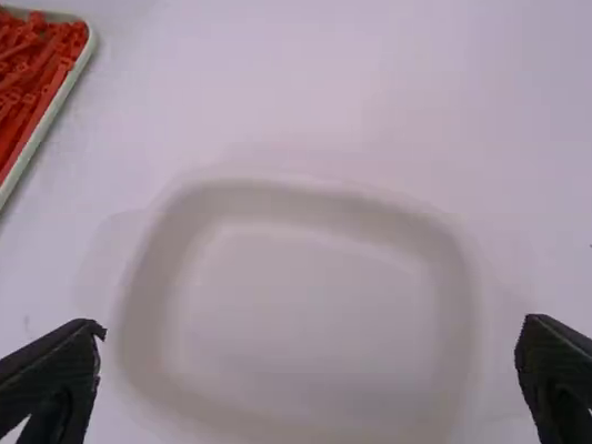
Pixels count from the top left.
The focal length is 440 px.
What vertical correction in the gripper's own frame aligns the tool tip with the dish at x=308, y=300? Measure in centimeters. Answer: Move 10.4 centimeters down.
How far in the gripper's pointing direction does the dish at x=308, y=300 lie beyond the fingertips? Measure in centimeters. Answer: It's 13.4 centimeters.
